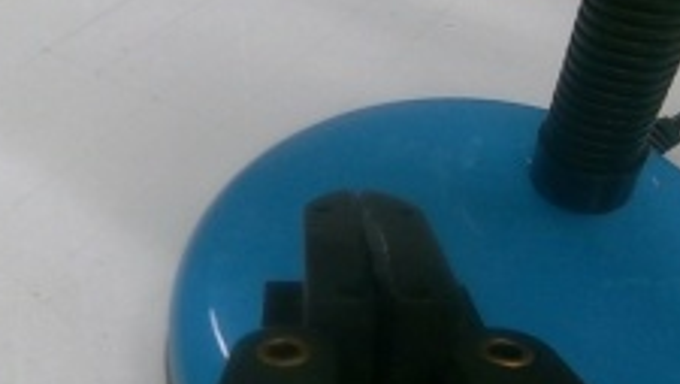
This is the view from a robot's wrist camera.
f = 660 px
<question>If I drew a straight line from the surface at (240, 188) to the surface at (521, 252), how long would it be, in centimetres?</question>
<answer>7 centimetres</answer>
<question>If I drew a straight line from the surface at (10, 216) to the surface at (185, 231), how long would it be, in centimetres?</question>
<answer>5 centimetres</answer>
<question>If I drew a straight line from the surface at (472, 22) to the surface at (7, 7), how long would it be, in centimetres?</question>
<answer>20 centimetres</answer>
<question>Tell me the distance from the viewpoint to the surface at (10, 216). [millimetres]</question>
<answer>192 millimetres</answer>
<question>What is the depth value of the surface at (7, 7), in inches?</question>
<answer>11 inches</answer>
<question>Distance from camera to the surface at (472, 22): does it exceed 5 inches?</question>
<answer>Yes</answer>
